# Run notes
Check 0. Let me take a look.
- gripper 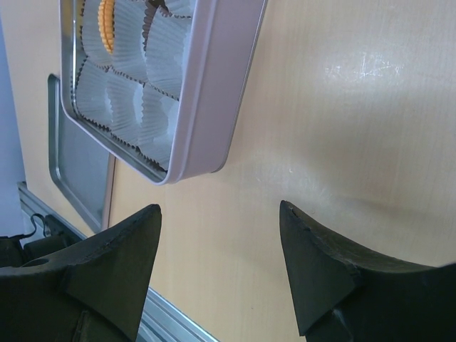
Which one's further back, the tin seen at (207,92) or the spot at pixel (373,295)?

The tin seen at (207,92)

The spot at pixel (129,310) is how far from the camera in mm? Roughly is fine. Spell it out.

One hundred two millimetres

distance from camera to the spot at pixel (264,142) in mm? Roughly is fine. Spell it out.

Two hundred five millimetres

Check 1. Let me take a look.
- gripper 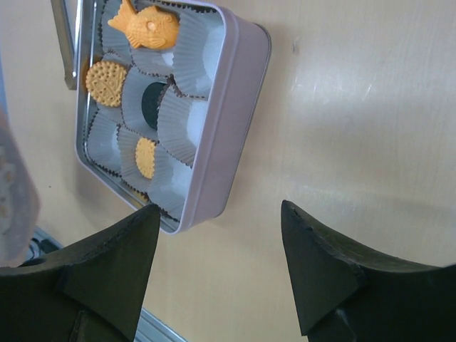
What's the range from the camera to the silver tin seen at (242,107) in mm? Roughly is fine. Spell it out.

Two hundred twenty-two millimetres

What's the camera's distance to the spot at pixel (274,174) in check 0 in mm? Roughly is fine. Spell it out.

Two hundred three millimetres

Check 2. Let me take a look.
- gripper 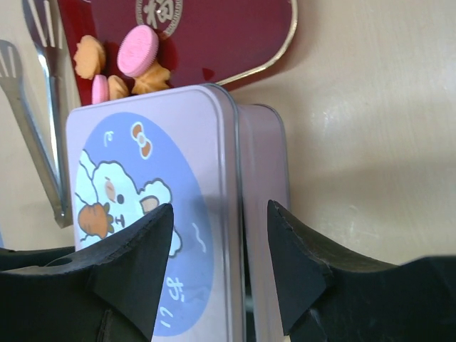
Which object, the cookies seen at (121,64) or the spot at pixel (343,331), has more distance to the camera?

The cookies seen at (121,64)

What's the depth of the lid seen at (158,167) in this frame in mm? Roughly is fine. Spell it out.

One hundred seventy-one millimetres

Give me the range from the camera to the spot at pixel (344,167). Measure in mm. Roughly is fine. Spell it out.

One hundred seventy-five millimetres

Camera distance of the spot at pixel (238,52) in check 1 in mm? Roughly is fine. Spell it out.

One hundred ninety millimetres

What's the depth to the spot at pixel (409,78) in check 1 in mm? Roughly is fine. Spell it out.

One hundred sixty-eight millimetres

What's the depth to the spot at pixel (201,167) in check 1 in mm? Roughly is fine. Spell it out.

Two hundred fifteen millimetres

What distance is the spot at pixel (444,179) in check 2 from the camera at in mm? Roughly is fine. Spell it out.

One hundred forty-eight millimetres

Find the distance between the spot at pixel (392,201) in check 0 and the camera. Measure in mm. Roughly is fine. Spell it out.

One hundred fifty-five millimetres

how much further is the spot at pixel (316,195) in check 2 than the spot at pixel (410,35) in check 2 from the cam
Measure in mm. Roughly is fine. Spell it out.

Forty-three millimetres

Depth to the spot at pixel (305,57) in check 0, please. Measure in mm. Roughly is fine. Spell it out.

One hundred seventy-four millimetres

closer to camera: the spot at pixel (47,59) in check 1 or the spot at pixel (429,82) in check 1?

The spot at pixel (429,82) in check 1

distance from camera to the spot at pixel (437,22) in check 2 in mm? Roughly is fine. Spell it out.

One hundred thirty-nine millimetres

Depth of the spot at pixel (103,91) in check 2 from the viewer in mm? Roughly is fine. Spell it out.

Two hundred sixty-three millimetres

